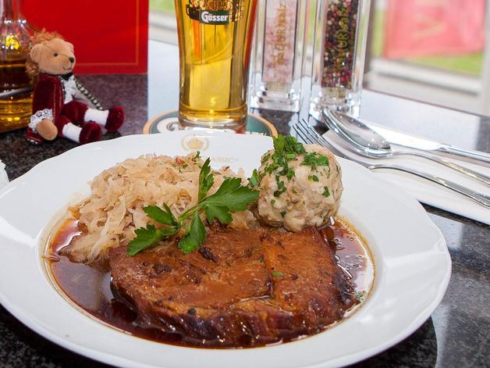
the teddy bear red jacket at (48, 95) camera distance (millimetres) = 813
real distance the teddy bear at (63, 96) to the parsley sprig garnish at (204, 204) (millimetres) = 228
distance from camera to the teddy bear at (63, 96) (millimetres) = 825
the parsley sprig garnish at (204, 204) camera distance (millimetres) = 647
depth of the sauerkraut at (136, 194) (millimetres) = 674
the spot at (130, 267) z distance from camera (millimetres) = 605
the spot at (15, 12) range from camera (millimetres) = 816
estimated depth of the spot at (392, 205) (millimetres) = 679
